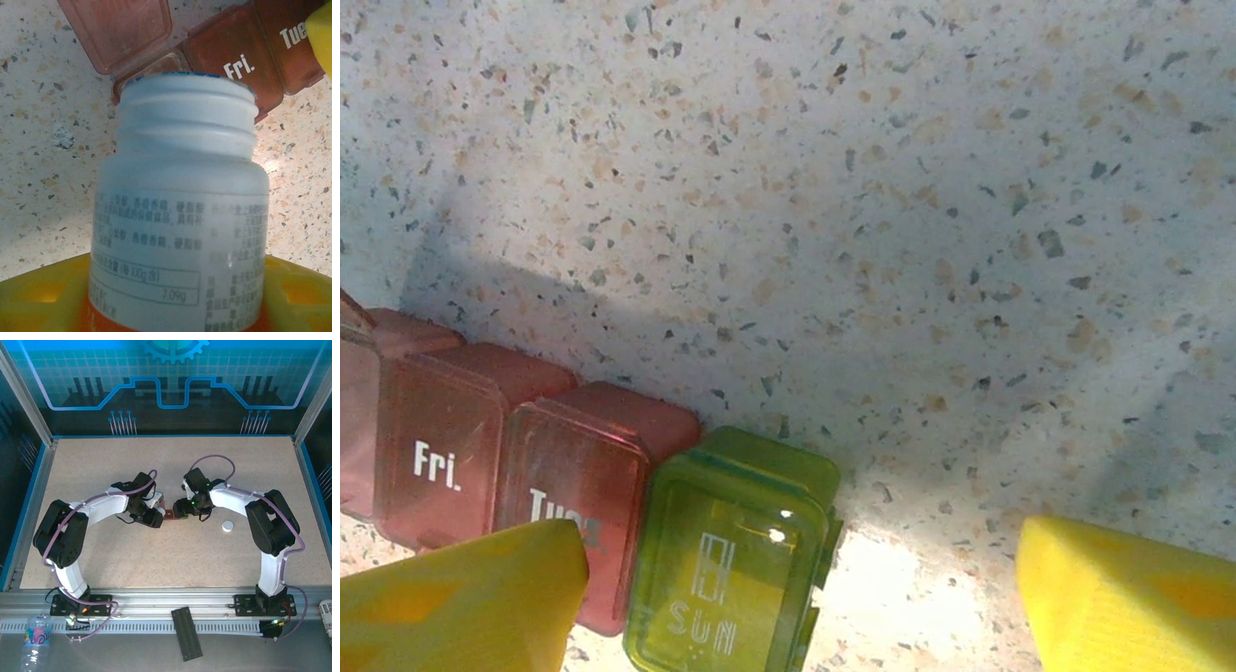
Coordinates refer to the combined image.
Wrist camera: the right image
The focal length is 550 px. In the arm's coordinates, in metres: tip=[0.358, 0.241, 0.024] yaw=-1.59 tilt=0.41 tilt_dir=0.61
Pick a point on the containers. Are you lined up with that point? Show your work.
Containers: pixel (550, 476)
Where the gripper would land: (797, 545)
Offset right in the image ≈ -0.041 m
Offset up in the image ≈ 0.012 m
Image right, in the arm's axes = (cos(yaw), sin(yaw)) = (cos(-1.59), sin(-1.59)) = (-0.019, -1.000)
Image up, in the arm's axes = (-sin(yaw), cos(yaw)) = (1.000, -0.019)
Move = offset right × image right + offset up × image up = -0.041 × (-0.019, -1.000) + 0.012 × (1.000, -0.019) = (0.013, 0.041) m
New position = tip + move = (0.358, 0.241) + (0.013, 0.041) = (0.371, 0.282) m
Distance to move = √(0.013² + 0.041²) = 0.043 m
Lined up (within 0.02 m)? 0.043 ≥ 0.02, so no
